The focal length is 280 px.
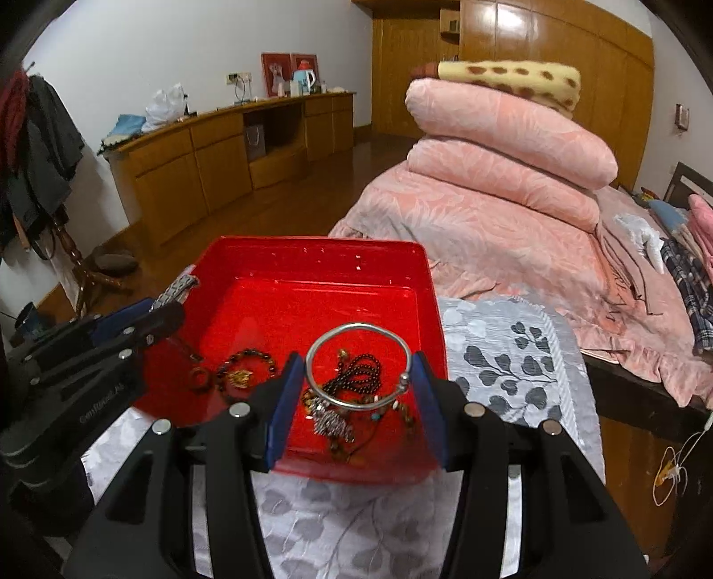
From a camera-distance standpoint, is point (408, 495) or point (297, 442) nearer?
point (408, 495)

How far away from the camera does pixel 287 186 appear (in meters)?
1.78

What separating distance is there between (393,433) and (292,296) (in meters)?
0.20

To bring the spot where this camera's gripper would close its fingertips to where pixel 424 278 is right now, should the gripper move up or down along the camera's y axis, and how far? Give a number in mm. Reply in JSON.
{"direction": "up", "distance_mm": 51}

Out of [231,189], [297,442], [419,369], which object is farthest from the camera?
[231,189]

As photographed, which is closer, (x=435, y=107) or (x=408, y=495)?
(x=408, y=495)

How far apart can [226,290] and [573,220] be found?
0.85 m

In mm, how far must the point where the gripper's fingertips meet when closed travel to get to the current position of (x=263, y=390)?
55

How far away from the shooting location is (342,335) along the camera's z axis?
0.28 meters

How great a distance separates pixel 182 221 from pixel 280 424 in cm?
160.4

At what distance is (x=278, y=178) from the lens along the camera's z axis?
1.76m

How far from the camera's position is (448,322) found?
0.29 meters

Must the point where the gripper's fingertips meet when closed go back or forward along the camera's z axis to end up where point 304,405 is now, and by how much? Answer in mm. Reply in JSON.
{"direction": "forward", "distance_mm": 88}

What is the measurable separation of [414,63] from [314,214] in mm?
2838

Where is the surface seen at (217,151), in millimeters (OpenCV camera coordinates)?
(-814, -814, 1282)

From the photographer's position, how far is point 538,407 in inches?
8.21

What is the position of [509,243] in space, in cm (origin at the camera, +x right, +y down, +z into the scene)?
(34.3, -11.0, 54.6)

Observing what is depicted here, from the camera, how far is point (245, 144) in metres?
1.44

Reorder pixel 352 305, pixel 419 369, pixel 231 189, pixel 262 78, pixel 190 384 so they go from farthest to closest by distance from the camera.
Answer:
pixel 262 78 → pixel 231 189 → pixel 352 305 → pixel 190 384 → pixel 419 369

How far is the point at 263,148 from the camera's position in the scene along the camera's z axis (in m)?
1.62

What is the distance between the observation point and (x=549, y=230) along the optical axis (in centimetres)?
58.6

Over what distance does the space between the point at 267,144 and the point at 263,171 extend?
36.6 cm

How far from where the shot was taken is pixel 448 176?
2.328ft

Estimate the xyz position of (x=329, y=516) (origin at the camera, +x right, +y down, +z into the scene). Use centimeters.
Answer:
(-2.1, 16.6, 15.2)

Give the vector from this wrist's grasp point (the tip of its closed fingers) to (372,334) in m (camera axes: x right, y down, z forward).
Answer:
(0.014, 0.007, 0.155)

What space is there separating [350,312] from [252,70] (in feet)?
7.73
